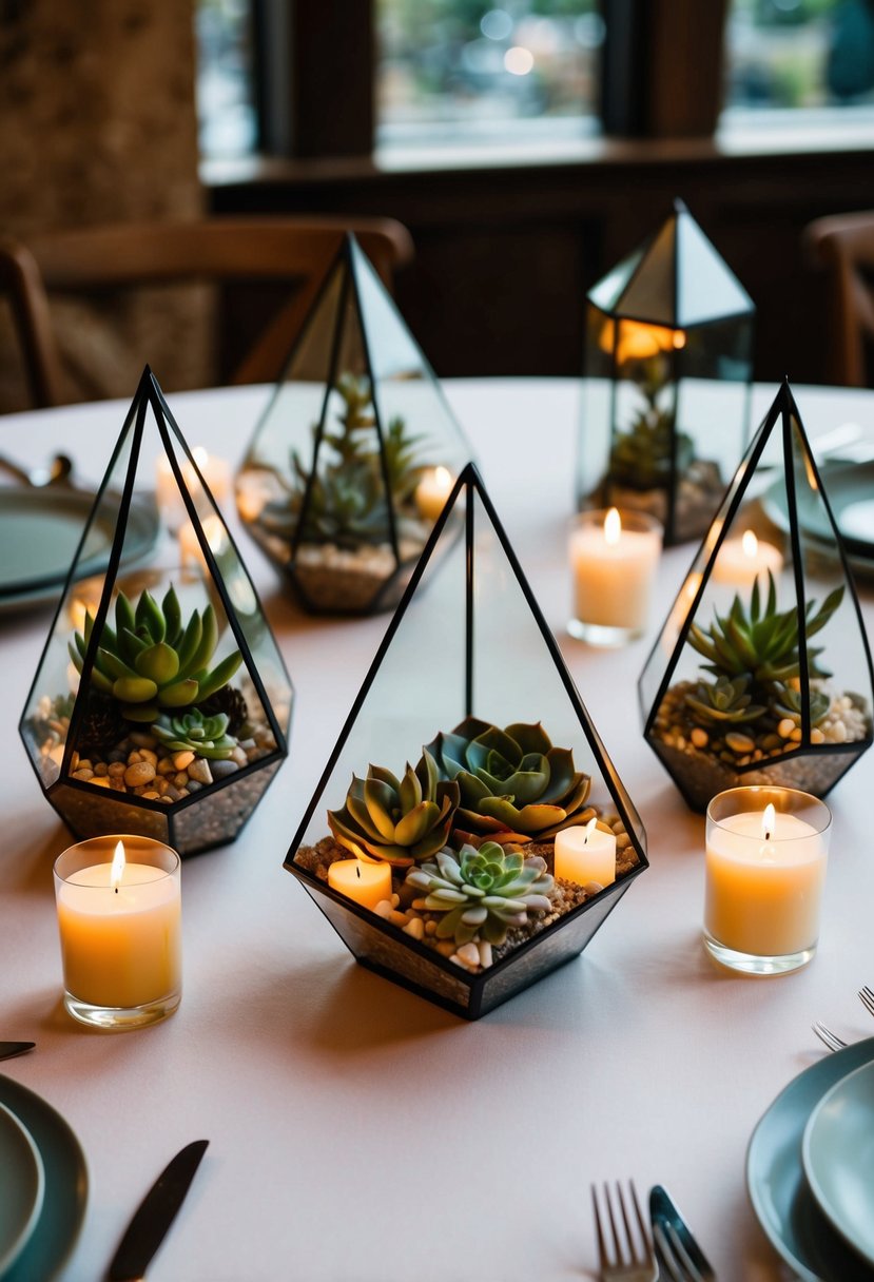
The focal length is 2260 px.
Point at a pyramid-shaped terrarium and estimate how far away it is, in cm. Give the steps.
Location: (467, 788)
Edge pixels: (463, 1014), (470, 464)
Size in pixels = √((470 - 463)² + (1014 - 464)²) = 550 px
Actual size ≈ 22.8 cm
Distance = focal length · actual size / size in pixels = 2260 · 22.8 / 550 = 93.7 cm
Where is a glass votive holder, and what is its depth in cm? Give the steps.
Location: (764, 878)
Edge pixels: (757, 974), (772, 788)
Size in pixels = √((772 - 757)² + (974 - 788)²) = 187 px
Actual size ≈ 7.8 cm
Distance = focal length · actual size / size in pixels = 2260 · 7.8 / 187 = 94.3 cm
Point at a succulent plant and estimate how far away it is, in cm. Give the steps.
Location: (154, 657)
Edge pixels: (70, 652), (238, 660)
Size in pixels = √((238 - 70)² + (660 - 652)²) = 168 px
Actual size ≈ 7.5 cm
Distance = focal length · actual size / size in pixels = 2260 · 7.5 / 168 = 100.9 cm
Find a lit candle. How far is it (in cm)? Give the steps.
Location: (119, 926)
Edge pixels: (116, 837), (123, 1021)
Size in pixels = √((123 - 116)² + (1021 - 837)²) = 184 px
Actual size ≈ 7.3 cm
Distance = focal length · actual size / size in pixels = 2260 · 7.3 / 184 = 89.7 cm
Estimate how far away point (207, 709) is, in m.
1.014
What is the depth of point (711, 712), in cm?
103.7
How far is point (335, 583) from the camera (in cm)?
125.9
